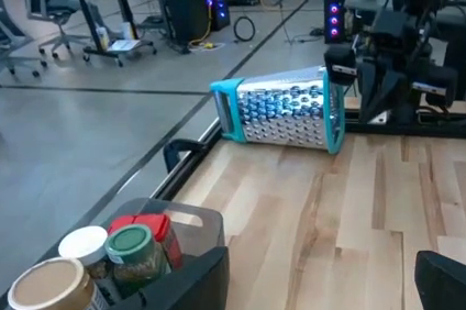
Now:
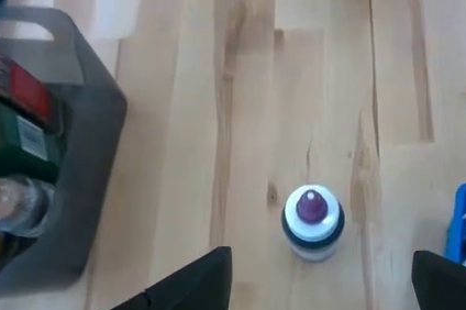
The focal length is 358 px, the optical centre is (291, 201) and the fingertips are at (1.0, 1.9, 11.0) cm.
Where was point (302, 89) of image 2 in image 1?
[351, 286]
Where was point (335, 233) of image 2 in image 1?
out of view
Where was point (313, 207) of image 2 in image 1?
out of view
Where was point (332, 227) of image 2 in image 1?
out of view
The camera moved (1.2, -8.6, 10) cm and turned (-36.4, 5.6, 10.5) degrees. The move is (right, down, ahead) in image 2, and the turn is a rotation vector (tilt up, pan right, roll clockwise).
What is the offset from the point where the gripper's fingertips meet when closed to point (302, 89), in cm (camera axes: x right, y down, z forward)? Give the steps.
Match in image 1: (351, 286)
Lens distortion: small
With the camera's turn undone = (351, 286) rotated by (36.4, -5.6, -10.5) degrees = (310, 40)
Disparity in y = 40 - 89 = -49 px
Pixels from centre = 40 - 201 = -161 px
Depth = (focal length * move down - pixels from centre * move ahead) / disparity = (358 * (-8.6) - (-161) * 10) / (-49) = (-3078.8 - (-1610)) / (-49) = -1468.8 / (-49) = 30.0 cm
Right of the camera = (x - centre x) * depth / focal length = (302 - 291) * 30.0 / 358 = 0.9 cm
Down from the camera = (y - centre y) * depth / focal length = (89 - 201) * 30.0 / 358 = -9.4 cm
Offset = (right, down, depth) - fingertips = (0.9, -9.4, 30.0) - (1.0, 1.9, 11.0) = (-0.1, -11.3, 19.0) cm
Would closing now pinch that exact spot? no
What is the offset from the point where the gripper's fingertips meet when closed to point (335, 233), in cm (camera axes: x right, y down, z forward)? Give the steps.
Match in image 1: out of view, so can't triangulate
Depth ≈ 18.7 cm
Right of the camera = (x - centre x) * depth / focal length = (335 - 291) * 18.7 / 358 = 2.3 cm
Down from the camera = (y - centre y) * depth / focal length = (233 - 201) * 18.7 / 358 = 1.7 cm
Offset = (right, down, depth) - fingertips = (2.3, 1.7, 18.7) - (1.0, 1.9, 11.0) = (1.3, -0.2, 7.7) cm
Would closing now pinch that exact spot? no
